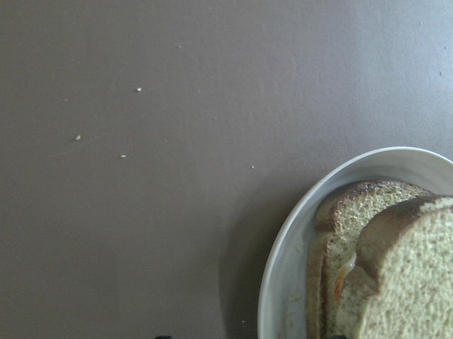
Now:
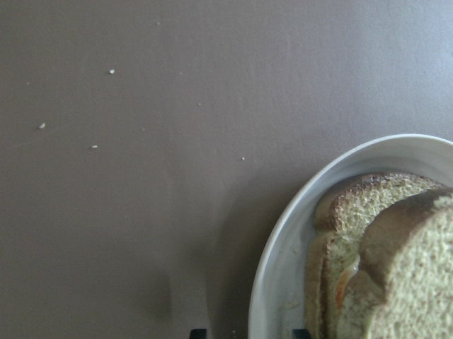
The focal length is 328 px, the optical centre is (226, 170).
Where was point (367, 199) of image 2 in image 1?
[362, 204]
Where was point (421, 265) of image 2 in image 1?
[409, 262]
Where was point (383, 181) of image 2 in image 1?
[376, 188]
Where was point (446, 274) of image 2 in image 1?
[430, 269]
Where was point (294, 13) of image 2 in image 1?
[299, 37]
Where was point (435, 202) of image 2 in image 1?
[421, 207]
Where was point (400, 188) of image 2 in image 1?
[391, 195]
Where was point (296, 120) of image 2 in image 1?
[300, 133]
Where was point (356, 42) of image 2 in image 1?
[354, 63]
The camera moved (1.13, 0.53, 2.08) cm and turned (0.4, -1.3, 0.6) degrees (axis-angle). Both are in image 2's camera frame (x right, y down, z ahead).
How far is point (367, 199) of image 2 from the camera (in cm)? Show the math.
Same point in image 1: (362, 204)
Lens distortion: small
Without the rotation = (362, 204) rotated by (-0.4, 1.3, -0.6) degrees = (371, 205)
Shift in y = 205 - 199 = 6 px, too small to triangulate
Estimated depth: about 16.7 cm
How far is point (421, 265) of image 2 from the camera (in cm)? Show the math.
Same point in image 1: (409, 262)
Lens distortion: small
Without the rotation = (409, 262) rotated by (-0.4, 1.3, -0.6) degrees = (420, 264)
Shift in x = 420 - 421 = -1 px, too small to triangulate
Estimated depth: about 13.4 cm
